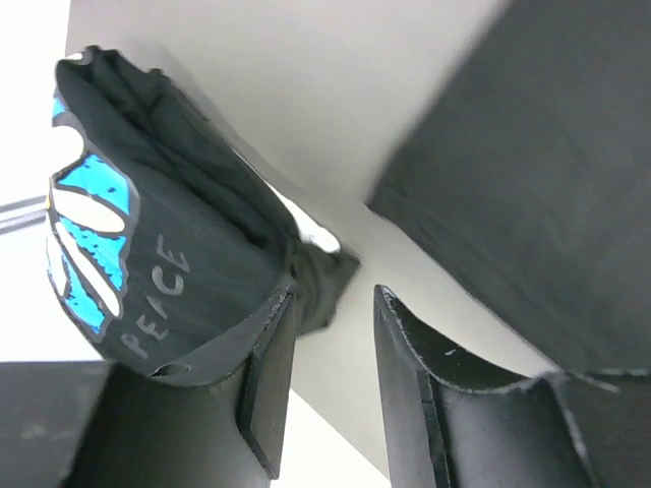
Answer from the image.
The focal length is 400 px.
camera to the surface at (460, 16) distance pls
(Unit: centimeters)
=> 19.8 cm
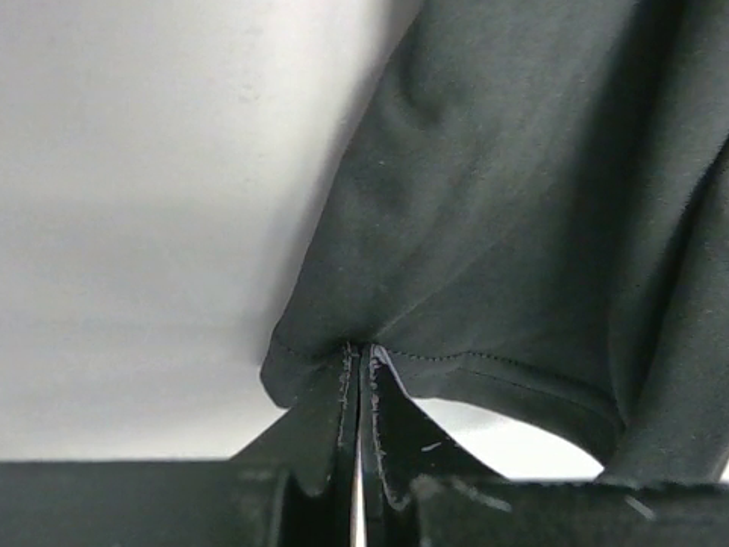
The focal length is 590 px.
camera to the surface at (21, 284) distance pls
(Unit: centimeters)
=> 11.6 cm
